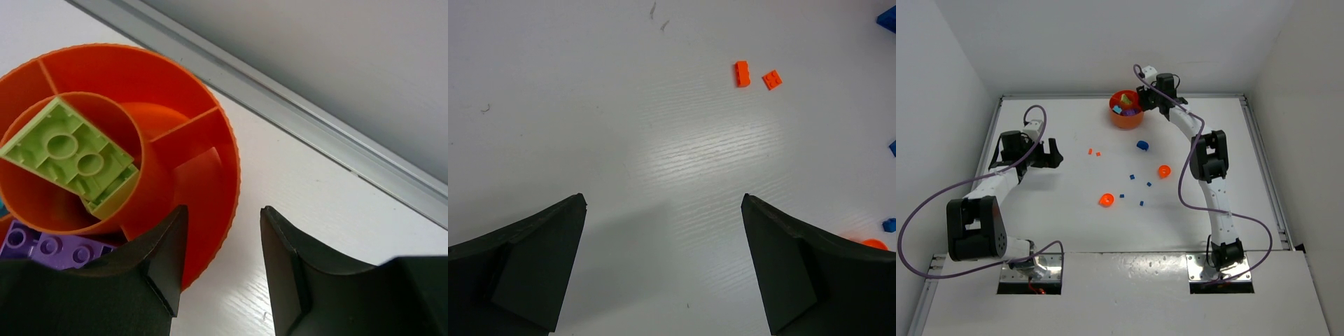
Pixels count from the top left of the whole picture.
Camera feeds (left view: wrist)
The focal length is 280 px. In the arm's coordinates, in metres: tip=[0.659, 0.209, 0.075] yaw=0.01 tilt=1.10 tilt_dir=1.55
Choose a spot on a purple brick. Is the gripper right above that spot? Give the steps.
Purple brick: pixel (42, 246)
Spot straight below the gripper: (223, 211)
Offset right in the image ≈ -0.091 m
Offset up in the image ≈ -0.019 m
Image right, in the arm's axes = (cos(yaw), sin(yaw)) = (cos(0.01), sin(0.01)) = (1.000, 0.010)
Image up, in the arm's axes = (-sin(yaw), cos(yaw)) = (-0.010, 1.000)
Move = offset right * image right + offset up * image up = -0.091 * (1.000, 0.010) + (-0.019) * (-0.010, 1.000) = (-0.091, -0.020) m
Target = tip + move = (0.659, 0.209) + (-0.091, -0.020) = (0.568, 0.189) m
Distance to move = sqrt((-0.091)^2 + (-0.020)^2) = 0.093 m
Lined up (within 0.02 m)? 0.093 >= 0.02, so no
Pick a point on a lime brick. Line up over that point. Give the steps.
Lime brick: pixel (70, 157)
Spot straight below the gripper: (223, 211)
Offset right in the image ≈ -0.071 m
Offset up in the image ≈ 0.021 m
Image right, in the arm's axes = (cos(yaw), sin(yaw)) = (cos(0.01), sin(0.01)) = (1.000, 0.010)
Image up, in the arm's axes = (-sin(yaw), cos(yaw)) = (-0.010, 1.000)
Move = offset right * image right + offset up * image up = -0.071 * (1.000, 0.010) + 0.021 * (-0.010, 1.000) = (-0.071, 0.020) m
Target = tip + move = (0.659, 0.209) + (-0.071, 0.020) = (0.588, 0.229) m
Distance to move = sqrt((-0.071)^2 + 0.020^2) = 0.074 m
Lined up already (within 0.02 m)? 0.074 >= 0.02, so no
